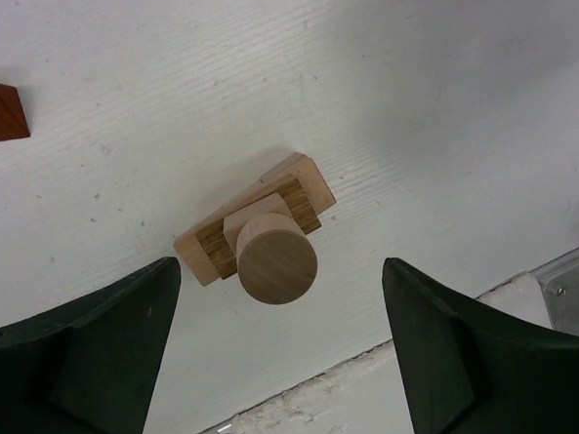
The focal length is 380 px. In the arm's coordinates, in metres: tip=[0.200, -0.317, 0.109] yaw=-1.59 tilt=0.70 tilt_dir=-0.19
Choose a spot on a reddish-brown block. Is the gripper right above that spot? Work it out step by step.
Reddish-brown block: pixel (0, 111)
Going straight down, the gripper lands at: (277, 284)
Error right in the picture ~ -0.142 m
Error up in the picture ~ 0.073 m
Picture right, in the arm's axes = (cos(yaw), sin(yaw)) = (cos(-1.59), sin(-1.59)) = (-0.019, -1.000)
Picture up, in the arm's axes = (-sin(yaw), cos(yaw)) = (1.000, -0.019)
Move = error right * picture right + error up * picture up = -0.142 * (-0.019, -1.000) + 0.073 * (1.000, -0.019) = (0.076, 0.141) m
Goal = tip + move = (0.200, -0.317) + (0.076, 0.141) = (0.276, -0.176) m
Distance to move = sqrt(0.076**2 + 0.141**2) = 0.160 m
Lined up (within 0.02 m)? 0.160 >= 0.02, so no
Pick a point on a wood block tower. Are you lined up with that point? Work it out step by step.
Wood block tower: pixel (214, 248)
Going straight down, the gripper lands at: (277, 284)
Error right in the picture ~ -0.027 m
Error up in the picture ~ 0.003 m
Picture right, in the arm's axes = (cos(yaw), sin(yaw)) = (cos(-1.59), sin(-1.59)) = (-0.019, -1.000)
Picture up, in the arm's axes = (-sin(yaw), cos(yaw)) = (1.000, -0.019)
Move = error right * picture right + error up * picture up = -0.027 * (-0.019, -1.000) + 0.003 * (1.000, -0.019) = (0.004, 0.027) m
Goal = tip + move = (0.200, -0.317) + (0.004, 0.027) = (0.204, -0.290) m
Distance to move = sqrt(0.004**2 + 0.027**2) = 0.027 m
Lined up (within 0.02 m)? 0.027 >= 0.02, so no
